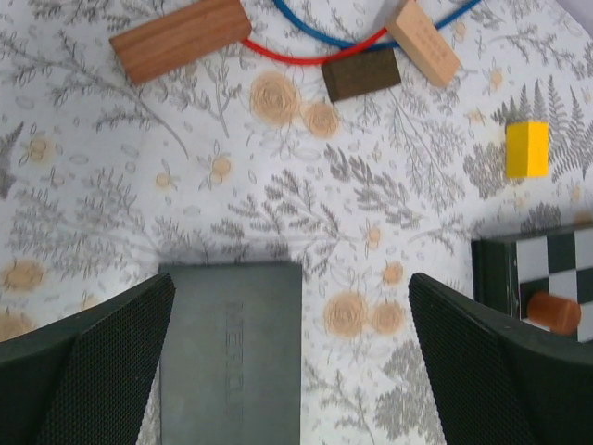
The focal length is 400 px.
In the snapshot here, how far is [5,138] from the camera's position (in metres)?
0.247

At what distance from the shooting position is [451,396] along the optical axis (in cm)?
10.8

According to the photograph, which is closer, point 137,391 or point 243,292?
point 137,391

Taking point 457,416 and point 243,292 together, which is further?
point 243,292

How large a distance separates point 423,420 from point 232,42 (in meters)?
0.357

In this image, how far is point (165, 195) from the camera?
0.280 meters

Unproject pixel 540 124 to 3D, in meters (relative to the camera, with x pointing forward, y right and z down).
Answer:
(0.358, 0.222, -0.089)

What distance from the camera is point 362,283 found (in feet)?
1.097

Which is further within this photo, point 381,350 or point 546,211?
point 546,211

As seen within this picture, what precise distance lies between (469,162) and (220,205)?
0.230 meters

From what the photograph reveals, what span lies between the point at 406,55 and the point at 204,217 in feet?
0.713

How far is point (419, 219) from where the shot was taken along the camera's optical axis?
1.147 ft

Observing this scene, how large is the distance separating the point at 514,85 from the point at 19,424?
17.18 inches

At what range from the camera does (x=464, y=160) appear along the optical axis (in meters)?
0.363

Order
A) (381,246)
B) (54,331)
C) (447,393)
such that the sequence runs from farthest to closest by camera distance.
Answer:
(381,246) > (447,393) > (54,331)

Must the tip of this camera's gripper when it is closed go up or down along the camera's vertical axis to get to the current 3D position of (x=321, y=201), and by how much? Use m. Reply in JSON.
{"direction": "up", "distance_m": 0.037}

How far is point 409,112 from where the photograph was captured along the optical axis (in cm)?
34.1

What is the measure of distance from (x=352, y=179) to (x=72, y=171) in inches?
8.01

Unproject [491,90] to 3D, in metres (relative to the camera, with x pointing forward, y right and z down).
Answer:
(0.370, 0.182, -0.123)

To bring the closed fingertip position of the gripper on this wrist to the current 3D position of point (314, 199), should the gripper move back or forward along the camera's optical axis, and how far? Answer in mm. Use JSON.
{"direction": "forward", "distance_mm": 168}

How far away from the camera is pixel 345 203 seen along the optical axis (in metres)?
0.325

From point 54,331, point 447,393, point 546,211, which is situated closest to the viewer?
point 54,331

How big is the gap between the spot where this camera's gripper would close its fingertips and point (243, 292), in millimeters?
134

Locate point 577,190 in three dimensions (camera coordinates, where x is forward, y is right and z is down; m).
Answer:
(0.414, 0.296, -0.034)

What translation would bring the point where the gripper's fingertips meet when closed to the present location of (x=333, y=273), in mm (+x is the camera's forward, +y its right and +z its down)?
(176, 31, 21)

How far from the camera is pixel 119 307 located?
10.6 centimetres

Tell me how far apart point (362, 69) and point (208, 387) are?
26.0 cm
